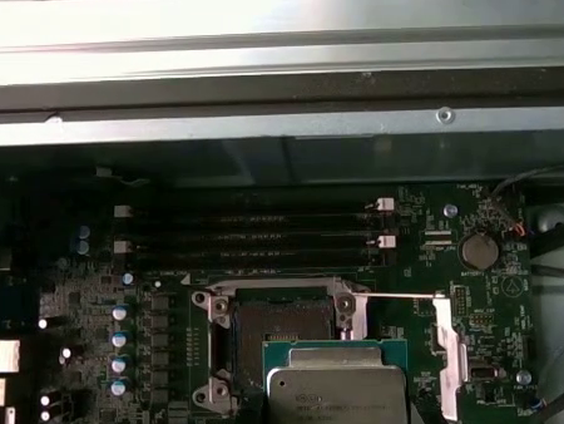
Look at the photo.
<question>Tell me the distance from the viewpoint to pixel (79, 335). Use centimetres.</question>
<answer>Estimated at 29.2 centimetres.</answer>
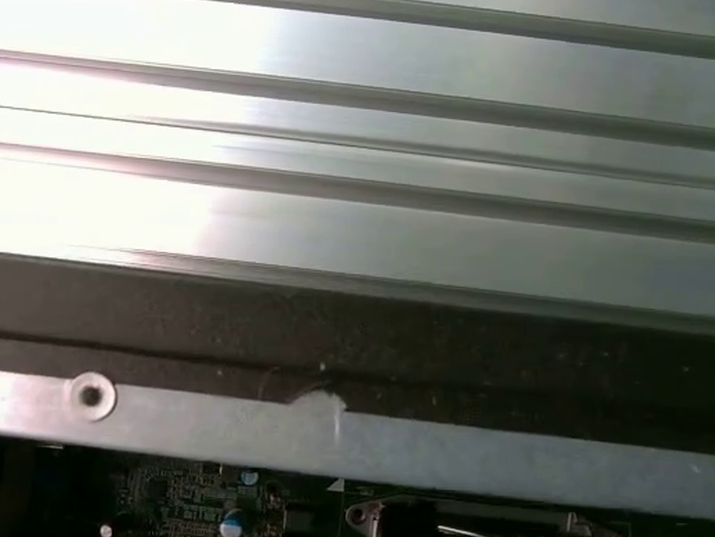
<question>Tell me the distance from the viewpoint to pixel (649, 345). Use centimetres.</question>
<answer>Estimated at 5.4 centimetres.</answer>
